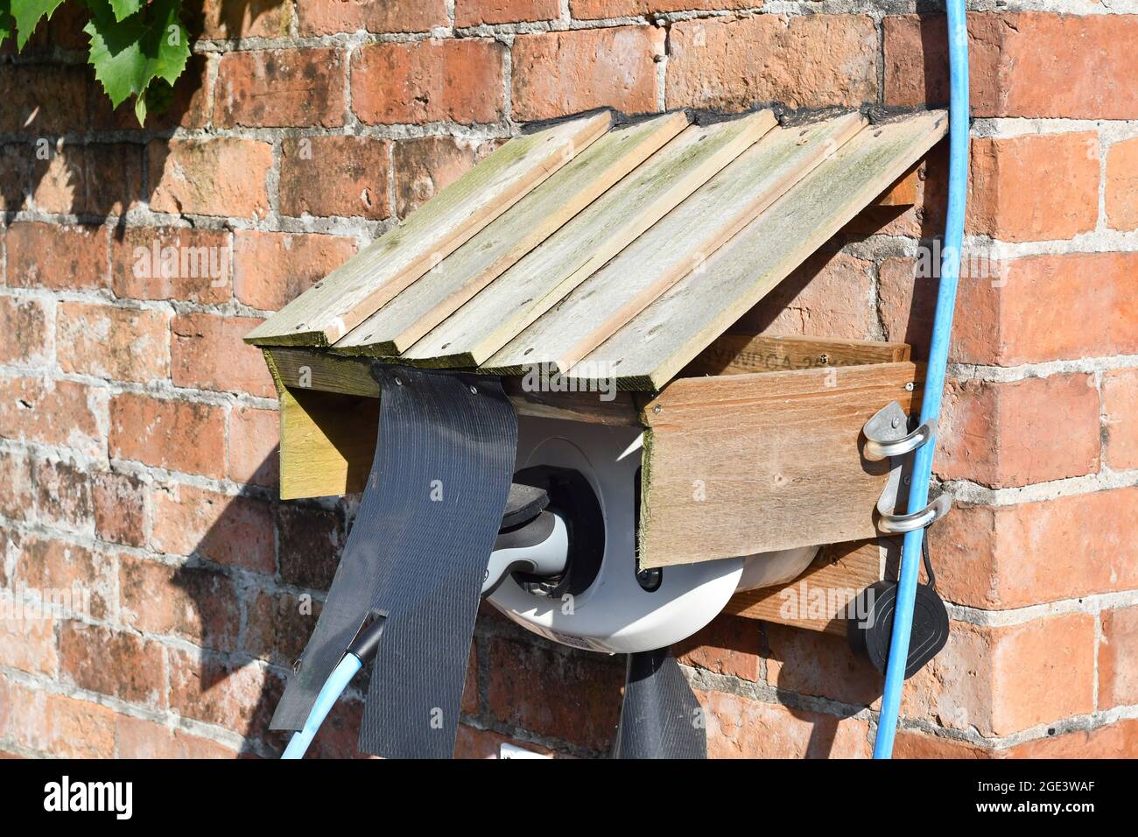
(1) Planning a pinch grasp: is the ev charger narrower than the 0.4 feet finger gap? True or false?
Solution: false
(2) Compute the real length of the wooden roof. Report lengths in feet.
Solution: The actual length of the wooden roof is close to 2.3 feet.
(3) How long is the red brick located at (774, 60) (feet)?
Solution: Tip to tip, the red brick located at (774, 60) measures about 0.7 feet.
